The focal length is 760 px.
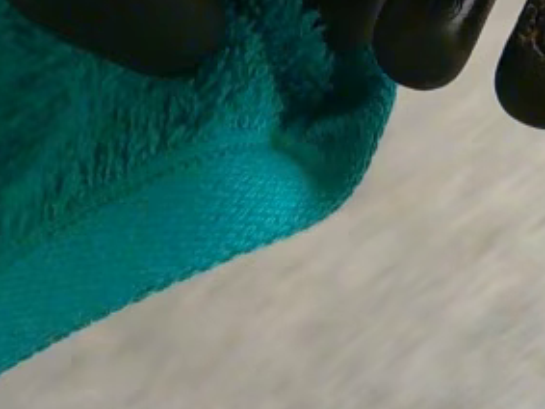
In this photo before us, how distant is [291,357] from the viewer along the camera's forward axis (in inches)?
25.19

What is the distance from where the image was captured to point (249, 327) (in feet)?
2.061

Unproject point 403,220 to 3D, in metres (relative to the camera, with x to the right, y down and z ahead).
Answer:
(0.112, 0.013, 0.648)

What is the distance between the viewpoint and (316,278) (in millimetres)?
637

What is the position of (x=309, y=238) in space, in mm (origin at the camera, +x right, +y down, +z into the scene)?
(31, 27, 631)

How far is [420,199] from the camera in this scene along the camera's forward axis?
64.9 cm

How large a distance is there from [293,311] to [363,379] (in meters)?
0.085

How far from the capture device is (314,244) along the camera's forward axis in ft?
2.080

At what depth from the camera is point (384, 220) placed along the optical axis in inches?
25.36

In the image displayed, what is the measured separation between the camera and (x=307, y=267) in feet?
2.083

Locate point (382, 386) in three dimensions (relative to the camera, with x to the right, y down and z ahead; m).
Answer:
(0.093, 0.152, 0.661)

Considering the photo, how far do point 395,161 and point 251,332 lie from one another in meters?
0.184

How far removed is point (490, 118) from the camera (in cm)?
65.3

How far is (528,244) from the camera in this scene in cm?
67.7
